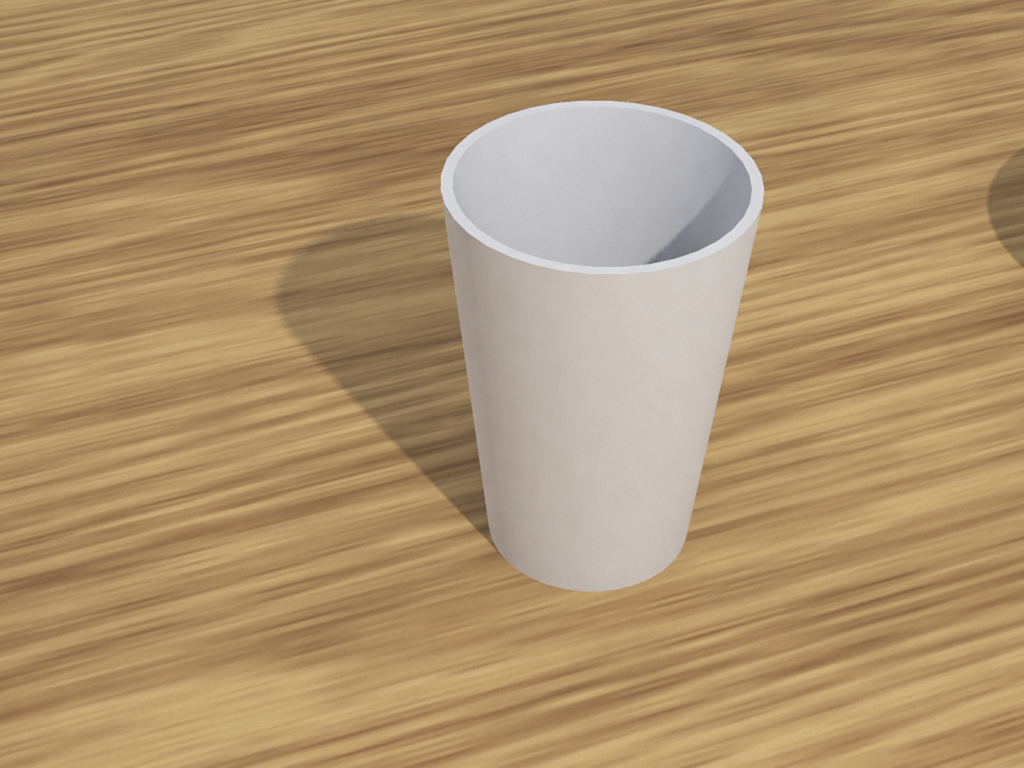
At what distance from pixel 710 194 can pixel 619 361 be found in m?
0.064

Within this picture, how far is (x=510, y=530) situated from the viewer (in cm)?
54.8

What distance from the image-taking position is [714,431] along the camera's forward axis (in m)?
0.605

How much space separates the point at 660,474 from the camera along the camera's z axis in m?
0.524

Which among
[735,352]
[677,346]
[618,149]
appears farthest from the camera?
[735,352]

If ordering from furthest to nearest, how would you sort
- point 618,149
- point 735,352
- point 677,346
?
1. point 735,352
2. point 618,149
3. point 677,346

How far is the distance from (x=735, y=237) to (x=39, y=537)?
220 mm

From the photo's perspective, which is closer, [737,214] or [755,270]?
[737,214]

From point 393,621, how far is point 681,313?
0.403ft

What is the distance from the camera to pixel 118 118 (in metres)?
0.749

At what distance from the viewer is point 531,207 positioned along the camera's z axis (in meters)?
0.542

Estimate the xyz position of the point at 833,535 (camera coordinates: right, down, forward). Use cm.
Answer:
(9.2, 4.3, 56.9)

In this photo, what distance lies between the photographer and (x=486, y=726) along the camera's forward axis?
0.511 metres

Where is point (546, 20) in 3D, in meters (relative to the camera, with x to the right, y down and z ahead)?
(0.014, -0.148, 0.812)

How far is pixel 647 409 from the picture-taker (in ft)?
1.653

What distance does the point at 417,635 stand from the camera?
536 millimetres

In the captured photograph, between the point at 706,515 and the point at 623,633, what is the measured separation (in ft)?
0.179

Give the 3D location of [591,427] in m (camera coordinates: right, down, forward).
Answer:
(0.020, 0.011, 0.505)

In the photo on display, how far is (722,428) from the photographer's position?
606 millimetres

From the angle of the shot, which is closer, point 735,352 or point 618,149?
point 618,149

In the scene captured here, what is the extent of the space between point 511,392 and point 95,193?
258mm

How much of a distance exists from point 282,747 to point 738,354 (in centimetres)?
21.1

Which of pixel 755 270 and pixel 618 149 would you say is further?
pixel 755 270
